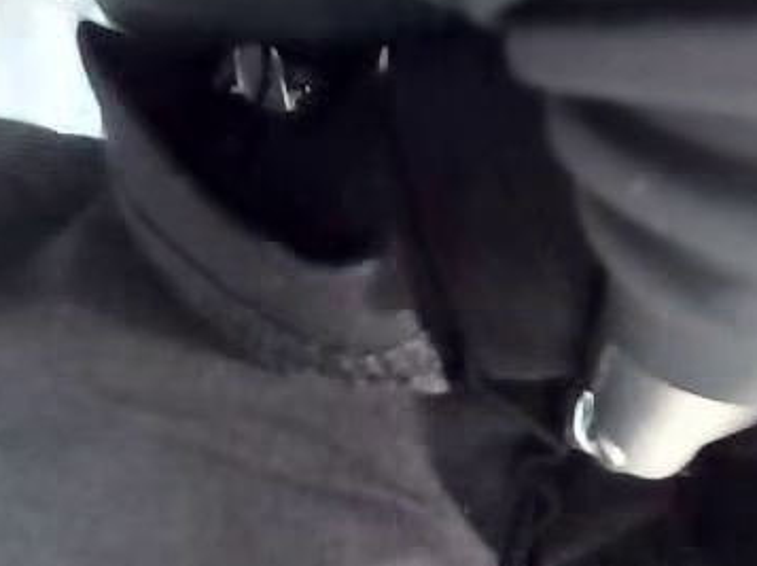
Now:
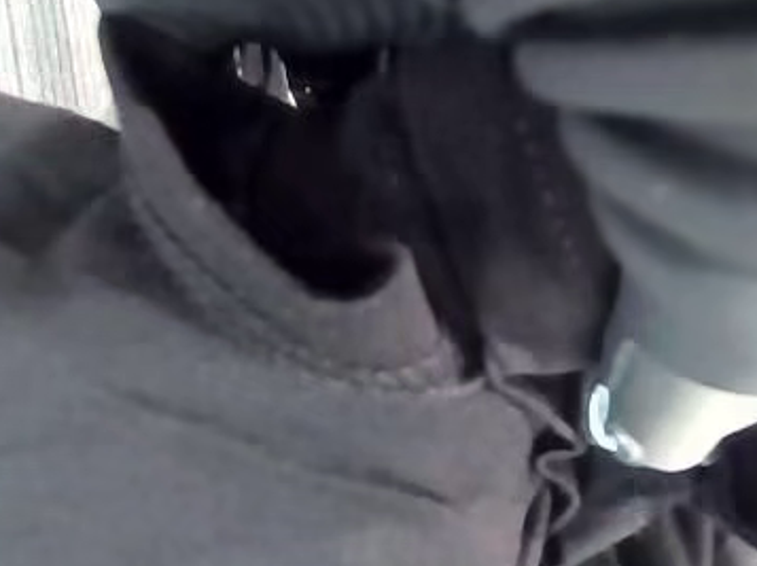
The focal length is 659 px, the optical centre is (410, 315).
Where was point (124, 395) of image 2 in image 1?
moved
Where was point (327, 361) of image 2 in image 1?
moved
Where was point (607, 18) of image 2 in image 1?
on the gripper
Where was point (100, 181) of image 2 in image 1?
on the gripper
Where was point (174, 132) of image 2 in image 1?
on the gripper
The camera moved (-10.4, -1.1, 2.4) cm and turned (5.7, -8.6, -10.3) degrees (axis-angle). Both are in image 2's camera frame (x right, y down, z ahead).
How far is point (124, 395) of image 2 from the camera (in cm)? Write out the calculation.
Match in image 1: it moved, so can't triangulate
Estimated depth ≈ 9.3 cm
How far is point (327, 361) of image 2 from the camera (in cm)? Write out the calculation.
Match in image 1: it moved, so can't triangulate
Estimated depth ≈ 8.7 cm
